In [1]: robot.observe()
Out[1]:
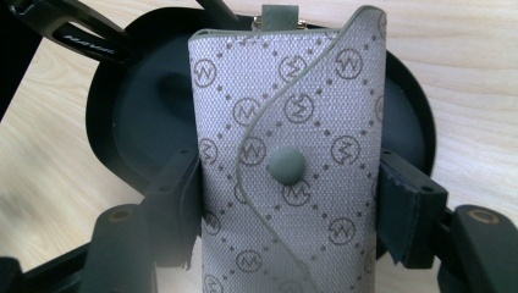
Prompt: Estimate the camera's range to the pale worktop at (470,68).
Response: 14.8 centimetres.

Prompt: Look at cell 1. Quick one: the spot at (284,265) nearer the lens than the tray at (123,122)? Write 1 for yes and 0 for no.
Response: 1

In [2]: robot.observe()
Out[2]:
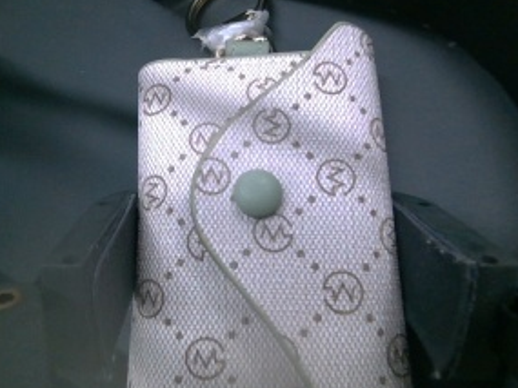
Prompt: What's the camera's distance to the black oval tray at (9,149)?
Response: 14.8 centimetres.

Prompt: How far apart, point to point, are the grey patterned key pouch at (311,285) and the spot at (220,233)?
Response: 2.2 centimetres.

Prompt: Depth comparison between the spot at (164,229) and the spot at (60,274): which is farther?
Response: The spot at (164,229).

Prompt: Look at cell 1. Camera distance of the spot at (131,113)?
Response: 26.8 centimetres.

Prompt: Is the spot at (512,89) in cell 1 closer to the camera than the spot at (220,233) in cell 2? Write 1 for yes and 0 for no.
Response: 0

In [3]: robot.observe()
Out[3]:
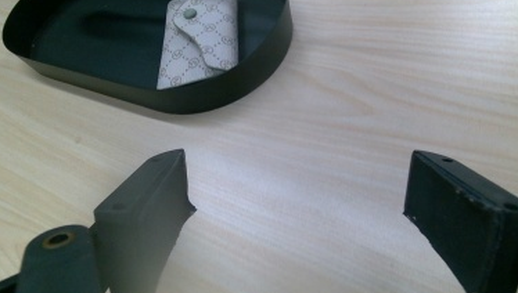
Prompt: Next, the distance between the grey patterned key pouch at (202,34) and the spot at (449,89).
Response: 16.9 centimetres.

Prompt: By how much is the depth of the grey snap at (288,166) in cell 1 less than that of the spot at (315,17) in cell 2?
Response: 5.1 centimetres.

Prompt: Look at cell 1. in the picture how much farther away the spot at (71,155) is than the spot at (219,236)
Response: 21.9 centimetres.

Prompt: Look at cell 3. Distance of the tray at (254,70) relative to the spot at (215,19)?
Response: 5.5 centimetres.

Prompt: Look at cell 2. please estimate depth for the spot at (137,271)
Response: 8.7 centimetres.

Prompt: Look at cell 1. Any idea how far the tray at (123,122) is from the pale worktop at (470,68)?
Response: 28.6 centimetres.

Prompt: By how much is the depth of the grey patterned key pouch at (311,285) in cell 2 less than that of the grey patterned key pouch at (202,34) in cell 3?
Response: 13.5 centimetres.

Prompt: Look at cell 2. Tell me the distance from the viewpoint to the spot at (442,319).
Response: 7.4 centimetres.

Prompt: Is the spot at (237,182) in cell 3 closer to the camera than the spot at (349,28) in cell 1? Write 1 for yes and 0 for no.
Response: 0

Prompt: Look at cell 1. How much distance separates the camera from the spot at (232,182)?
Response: 7.7 centimetres.

